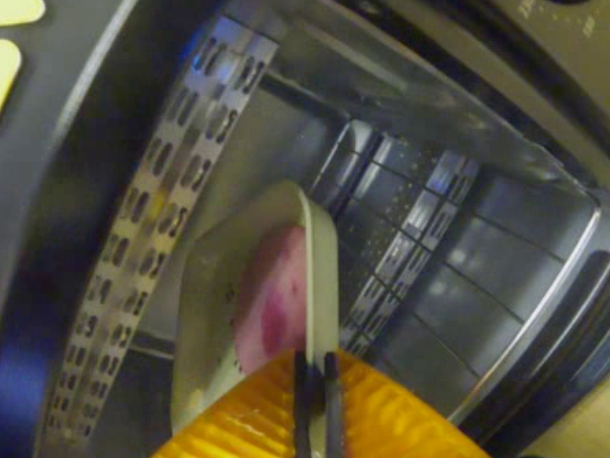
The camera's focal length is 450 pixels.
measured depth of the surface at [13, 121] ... 15.7 in
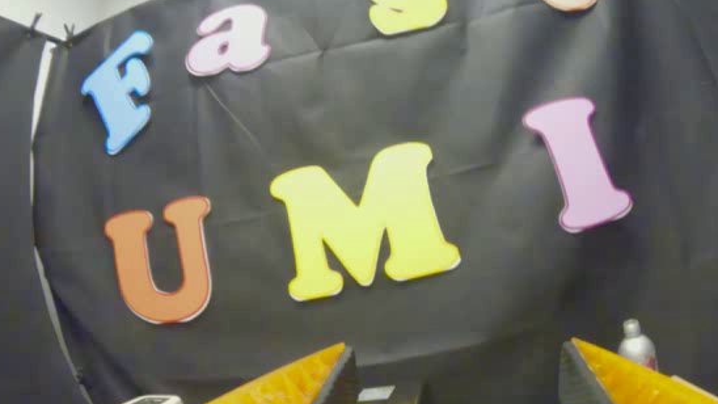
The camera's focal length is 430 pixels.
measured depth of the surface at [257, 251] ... 33.8 in
